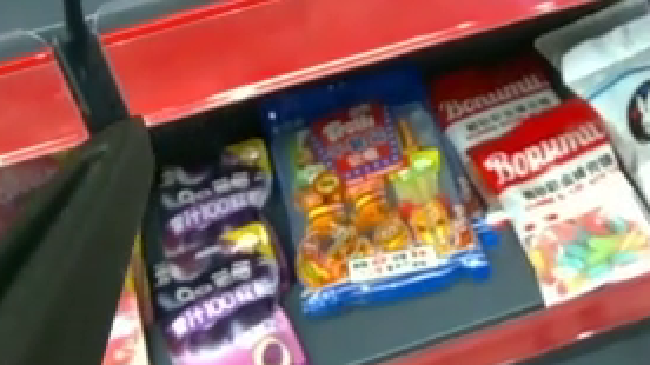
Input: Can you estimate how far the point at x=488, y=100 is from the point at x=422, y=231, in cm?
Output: 16.3 centimeters.
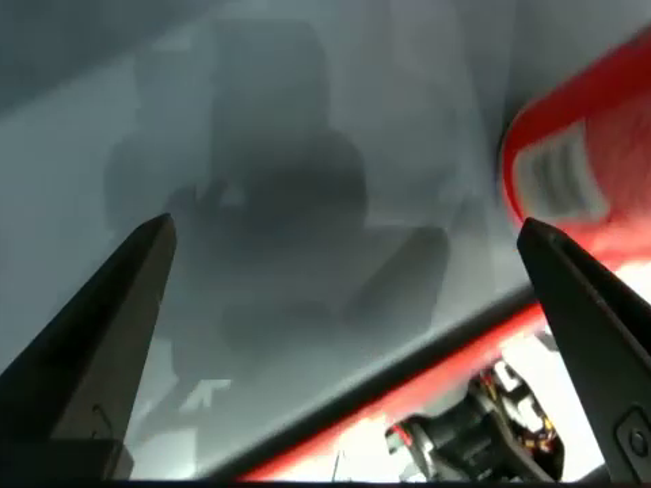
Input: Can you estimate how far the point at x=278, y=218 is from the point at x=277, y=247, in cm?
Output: 1.0 centimeters.
